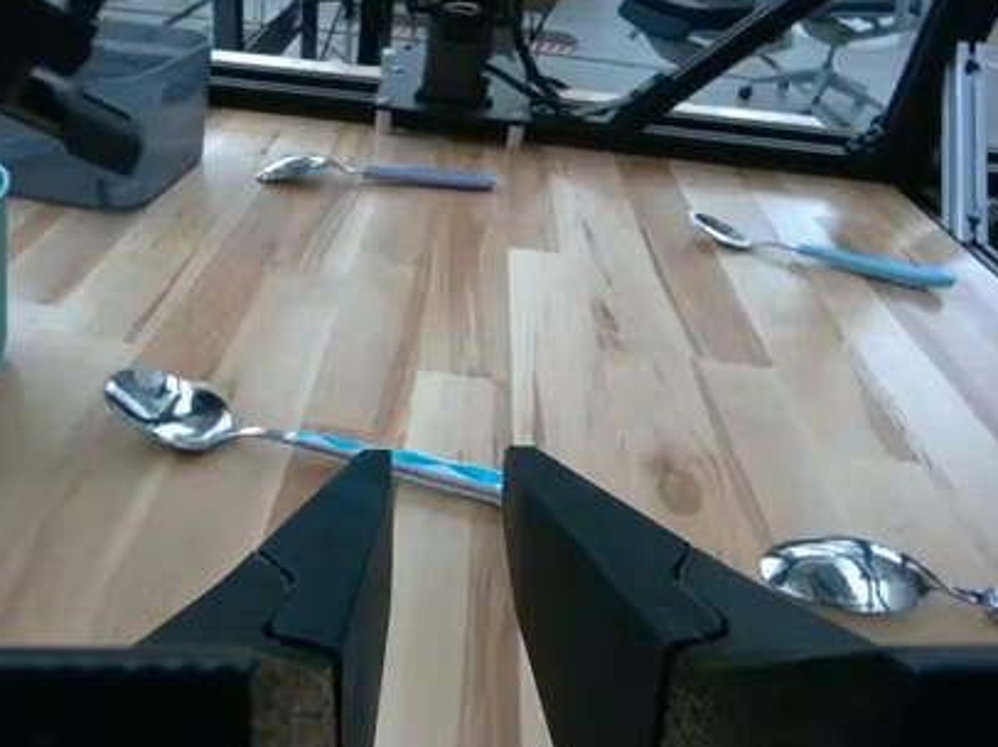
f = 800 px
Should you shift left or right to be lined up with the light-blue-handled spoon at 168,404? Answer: left
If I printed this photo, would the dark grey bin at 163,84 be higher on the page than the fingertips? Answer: yes
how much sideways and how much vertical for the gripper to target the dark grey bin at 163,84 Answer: left: 5.6 in and up: 1.6 in
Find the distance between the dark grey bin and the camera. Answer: 18.6 in
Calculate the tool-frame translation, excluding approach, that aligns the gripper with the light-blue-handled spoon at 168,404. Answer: left: 3.7 in and down: 2.8 in
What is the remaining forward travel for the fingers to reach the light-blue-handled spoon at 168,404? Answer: 7.3 in
